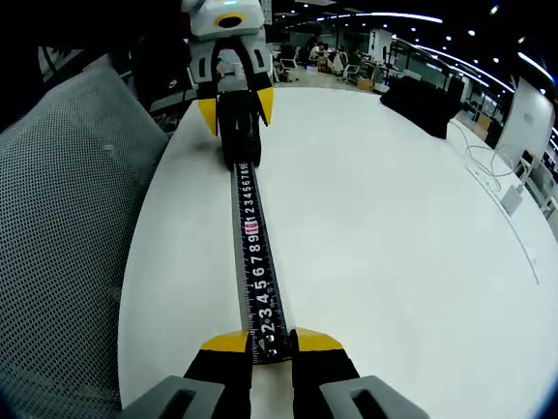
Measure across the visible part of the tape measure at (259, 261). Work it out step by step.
Physical size ~ 2.5 cm
Endpoints: (238, 266), (272, 259)
Apparent size = sqrt((272 - 238)**2 + (266 - 259)**2) = 35 px
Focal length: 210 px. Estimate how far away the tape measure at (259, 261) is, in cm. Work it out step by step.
Distance from the camera = focal length * physical size / apparent size = 210 * 2.5 / 35 = 15.0 cm
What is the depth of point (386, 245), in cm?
16.4
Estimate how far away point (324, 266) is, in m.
0.155
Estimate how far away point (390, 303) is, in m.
0.132
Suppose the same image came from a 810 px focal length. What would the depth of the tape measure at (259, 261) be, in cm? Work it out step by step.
Distance from the camera = focal length * physical size / apparent size = 810 * 2.5 / 35 = 57.9 cm
